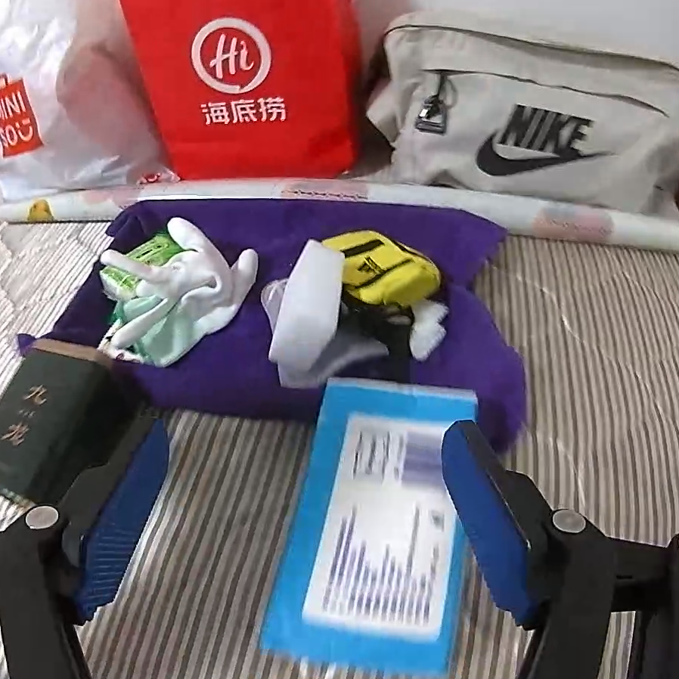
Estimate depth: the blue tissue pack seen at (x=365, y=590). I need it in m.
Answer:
0.18 m
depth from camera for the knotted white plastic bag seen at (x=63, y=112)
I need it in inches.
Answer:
17 in
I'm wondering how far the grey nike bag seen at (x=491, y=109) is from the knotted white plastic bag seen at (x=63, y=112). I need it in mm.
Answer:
447 mm
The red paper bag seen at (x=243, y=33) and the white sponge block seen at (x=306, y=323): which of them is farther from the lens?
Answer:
the red paper bag
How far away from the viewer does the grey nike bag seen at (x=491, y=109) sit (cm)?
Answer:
39 cm
